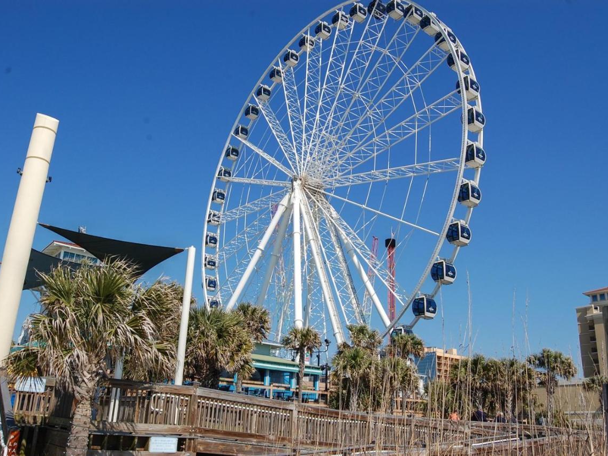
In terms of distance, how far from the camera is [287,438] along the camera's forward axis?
1136 centimetres

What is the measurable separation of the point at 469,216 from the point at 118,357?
20.1m

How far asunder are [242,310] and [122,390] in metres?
21.6

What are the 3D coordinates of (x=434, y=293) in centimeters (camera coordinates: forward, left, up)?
(2737, -641, -319)

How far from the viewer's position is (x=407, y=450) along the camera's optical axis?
500cm

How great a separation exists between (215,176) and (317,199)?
9.73 metres

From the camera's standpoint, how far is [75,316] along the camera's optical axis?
9.40 metres

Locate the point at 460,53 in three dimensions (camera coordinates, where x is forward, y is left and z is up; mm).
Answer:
(28628, -8026, 8985)

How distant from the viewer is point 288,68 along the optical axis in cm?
3858

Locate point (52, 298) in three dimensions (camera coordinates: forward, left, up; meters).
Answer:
(9.62, 4.31, -1.20)

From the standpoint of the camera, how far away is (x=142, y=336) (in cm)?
995

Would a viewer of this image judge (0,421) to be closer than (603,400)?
No

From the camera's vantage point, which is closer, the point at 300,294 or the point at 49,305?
the point at 49,305

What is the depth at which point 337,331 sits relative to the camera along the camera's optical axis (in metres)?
30.4

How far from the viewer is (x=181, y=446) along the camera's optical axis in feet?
36.3

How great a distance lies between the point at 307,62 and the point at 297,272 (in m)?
14.2

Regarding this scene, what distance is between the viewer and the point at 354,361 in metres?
27.0

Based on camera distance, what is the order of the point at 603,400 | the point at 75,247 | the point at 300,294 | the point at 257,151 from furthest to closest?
the point at 75,247 → the point at 257,151 → the point at 300,294 → the point at 603,400

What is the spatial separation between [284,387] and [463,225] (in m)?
30.5

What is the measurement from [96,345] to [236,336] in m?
11.5

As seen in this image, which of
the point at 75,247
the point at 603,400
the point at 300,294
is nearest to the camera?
the point at 603,400

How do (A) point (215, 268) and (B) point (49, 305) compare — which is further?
(A) point (215, 268)

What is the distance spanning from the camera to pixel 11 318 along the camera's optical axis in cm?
1172
